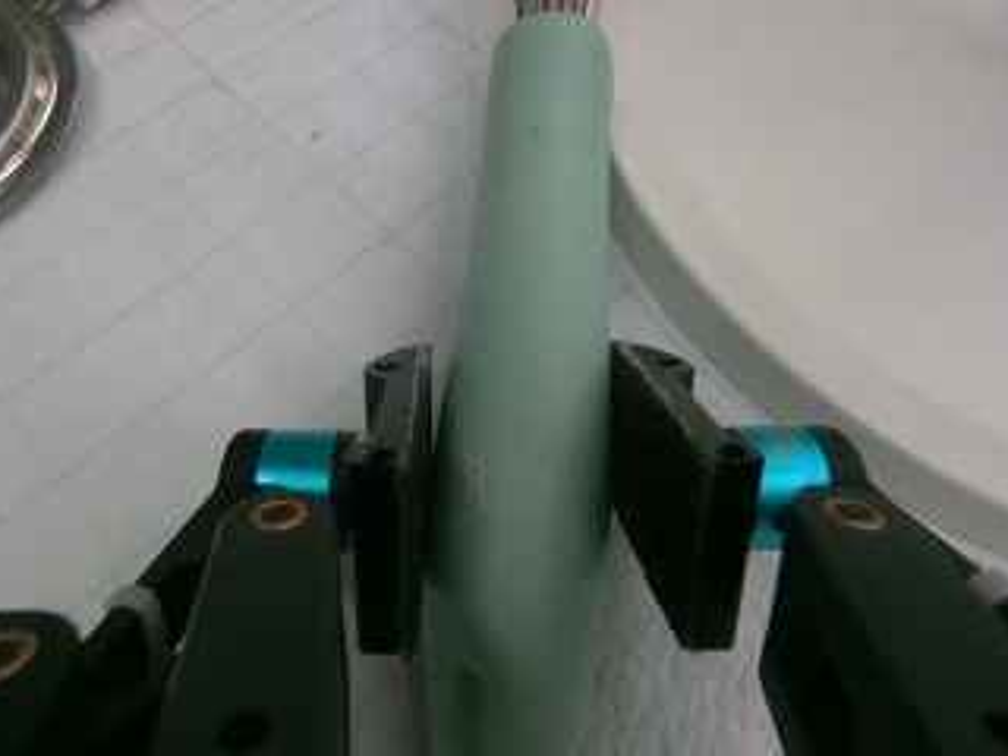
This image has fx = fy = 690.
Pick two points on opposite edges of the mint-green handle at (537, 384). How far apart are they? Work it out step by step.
Physical span ≈ 2.0 cm
Endpoints: (448, 383), (606, 385)
Span in the image = sqrt((606 - 448)^2 + (385 - 383)^2) = 158 px
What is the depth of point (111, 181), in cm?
13.7
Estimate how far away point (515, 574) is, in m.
0.073
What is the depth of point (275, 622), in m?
0.053
